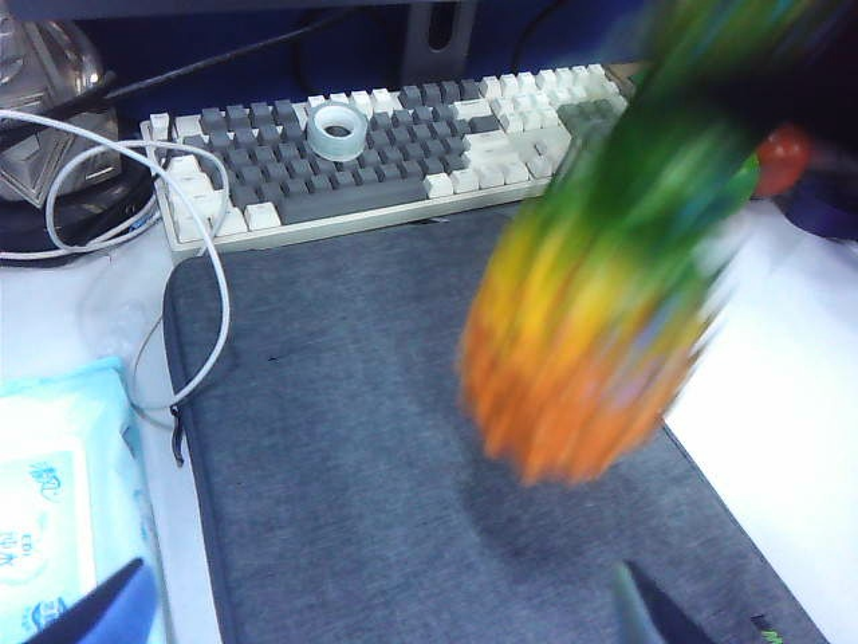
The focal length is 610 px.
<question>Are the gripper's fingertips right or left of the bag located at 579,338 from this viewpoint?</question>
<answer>Left.</answer>
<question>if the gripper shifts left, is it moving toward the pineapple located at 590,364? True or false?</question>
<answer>False.</answer>
